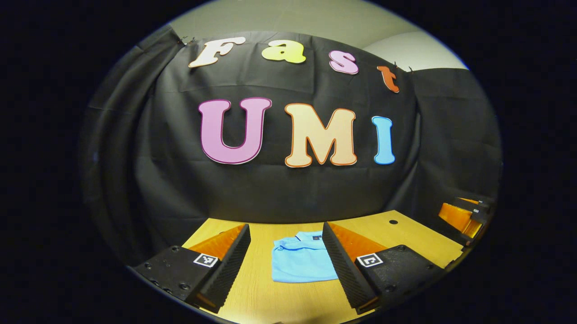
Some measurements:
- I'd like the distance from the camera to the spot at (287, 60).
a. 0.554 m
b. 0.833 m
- a. 0.554 m
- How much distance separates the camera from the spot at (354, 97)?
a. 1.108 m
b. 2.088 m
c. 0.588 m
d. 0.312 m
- c. 0.588 m
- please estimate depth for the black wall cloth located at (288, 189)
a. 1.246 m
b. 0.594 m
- b. 0.594 m
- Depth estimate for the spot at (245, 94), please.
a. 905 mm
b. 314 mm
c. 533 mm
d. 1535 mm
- c. 533 mm
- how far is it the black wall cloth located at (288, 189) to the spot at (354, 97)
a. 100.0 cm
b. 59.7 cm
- b. 59.7 cm
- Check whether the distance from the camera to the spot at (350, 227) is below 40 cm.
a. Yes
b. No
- b. No
